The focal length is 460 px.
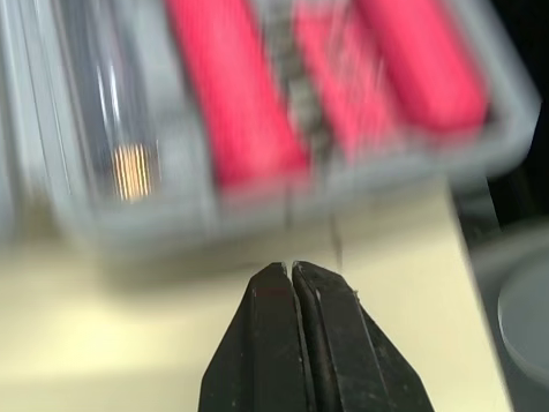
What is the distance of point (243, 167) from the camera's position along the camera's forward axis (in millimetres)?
112

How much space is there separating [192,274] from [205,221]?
0.049 ft

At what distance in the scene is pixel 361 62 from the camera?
0.427 feet

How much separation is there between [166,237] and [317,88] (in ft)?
0.19

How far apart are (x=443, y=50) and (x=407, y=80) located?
0.01 m

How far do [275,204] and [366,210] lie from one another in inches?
1.02

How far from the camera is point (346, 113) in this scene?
4.83 inches

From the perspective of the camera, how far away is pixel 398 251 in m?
0.12

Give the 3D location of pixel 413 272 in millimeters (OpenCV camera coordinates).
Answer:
(37, 18, 122)

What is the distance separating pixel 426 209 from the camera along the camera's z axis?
0.13 m

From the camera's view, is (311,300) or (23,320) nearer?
(311,300)

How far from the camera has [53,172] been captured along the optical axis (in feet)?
0.34

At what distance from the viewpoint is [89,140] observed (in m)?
0.11

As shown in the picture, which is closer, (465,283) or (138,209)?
(138,209)

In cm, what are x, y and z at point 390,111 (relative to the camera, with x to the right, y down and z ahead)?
(3.1, -2.6, 12.6)

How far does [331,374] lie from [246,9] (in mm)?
106

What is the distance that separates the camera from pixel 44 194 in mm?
101

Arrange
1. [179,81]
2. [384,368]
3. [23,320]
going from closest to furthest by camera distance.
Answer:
[384,368]
[23,320]
[179,81]

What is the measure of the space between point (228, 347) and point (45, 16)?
0.10m

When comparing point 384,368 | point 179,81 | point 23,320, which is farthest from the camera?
point 179,81

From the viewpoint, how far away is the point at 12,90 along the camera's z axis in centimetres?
11.0

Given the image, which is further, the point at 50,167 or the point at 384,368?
the point at 50,167

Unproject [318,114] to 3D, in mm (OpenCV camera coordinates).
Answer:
(12, -25, 126)
